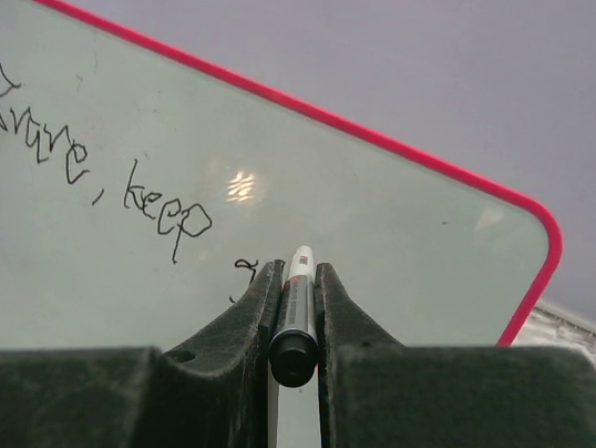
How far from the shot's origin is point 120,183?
249 mm

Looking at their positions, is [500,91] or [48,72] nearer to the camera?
[48,72]

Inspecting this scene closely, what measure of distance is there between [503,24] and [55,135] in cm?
47.8

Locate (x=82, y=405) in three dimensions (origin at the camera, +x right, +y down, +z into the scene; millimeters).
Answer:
(-16, 13, 33)

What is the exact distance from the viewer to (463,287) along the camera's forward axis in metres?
0.211

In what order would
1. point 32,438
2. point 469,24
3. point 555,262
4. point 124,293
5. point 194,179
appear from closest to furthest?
point 32,438
point 555,262
point 194,179
point 124,293
point 469,24

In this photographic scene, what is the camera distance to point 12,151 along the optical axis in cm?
26.3

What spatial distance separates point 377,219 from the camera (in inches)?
8.47

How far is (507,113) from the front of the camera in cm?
52.6

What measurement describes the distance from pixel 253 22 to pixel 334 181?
458 millimetres

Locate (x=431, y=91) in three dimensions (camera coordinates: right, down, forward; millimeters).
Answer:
(172, -170, 546)

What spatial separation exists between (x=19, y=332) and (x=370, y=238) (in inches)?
9.40

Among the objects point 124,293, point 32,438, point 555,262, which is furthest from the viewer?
point 124,293

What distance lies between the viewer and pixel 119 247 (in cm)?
25.7

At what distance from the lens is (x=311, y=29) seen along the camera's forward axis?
0.565m

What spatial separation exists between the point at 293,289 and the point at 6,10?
24.2 centimetres

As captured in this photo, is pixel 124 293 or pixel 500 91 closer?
pixel 124 293

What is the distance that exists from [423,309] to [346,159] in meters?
0.086

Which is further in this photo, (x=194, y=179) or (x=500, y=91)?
(x=500, y=91)

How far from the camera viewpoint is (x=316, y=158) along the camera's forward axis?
0.711 ft

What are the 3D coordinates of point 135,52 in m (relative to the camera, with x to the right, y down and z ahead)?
(-0.085, -0.090, 0.230)

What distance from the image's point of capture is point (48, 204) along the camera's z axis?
10.40 inches

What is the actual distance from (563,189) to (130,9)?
26.03 inches
